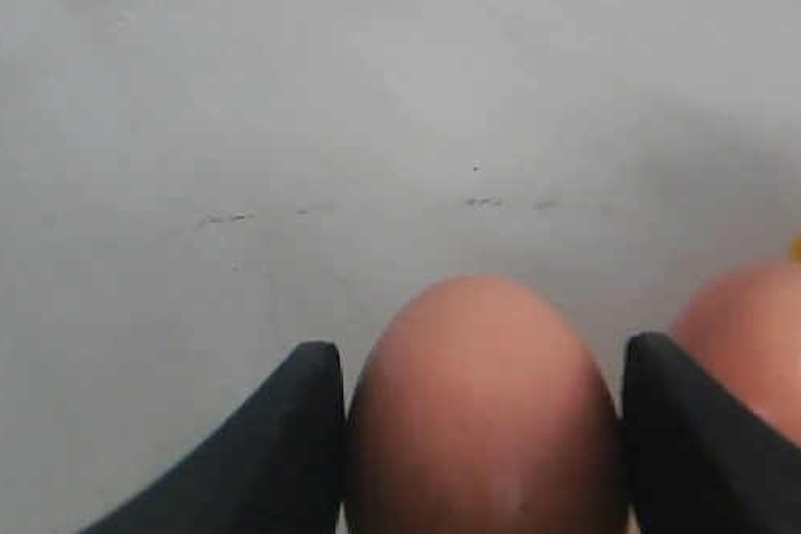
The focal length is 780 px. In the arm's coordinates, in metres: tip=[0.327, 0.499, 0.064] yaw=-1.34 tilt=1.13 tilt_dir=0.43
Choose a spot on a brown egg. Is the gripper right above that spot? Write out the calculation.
Brown egg: pixel (483, 442)
Spot straight below the gripper: (481, 398)
Error right in the image ≈ 0.005 m
Error up in the image ≈ -0.013 m
Image right, in the arm's axes = (cos(yaw), sin(yaw)) = (cos(-1.34), sin(-1.34)) = (0.229, -0.973)
Image up, in the arm's axes = (-sin(yaw), cos(yaw)) = (0.973, 0.229)
Move = error right · image right + error up · image up = 0.005 · (0.229, -0.973) + (-0.013) · (0.973, 0.229) = (-0.012, -0.008) m
New position = tip + move = (0.327, 0.499) + (-0.012, -0.008) = (0.315, 0.491) m
Distance to move = √((-0.012)² + (-0.008)²) = 0.014 m
Lined up (within 0.02 m)? 0.014 < 0.02, so yes
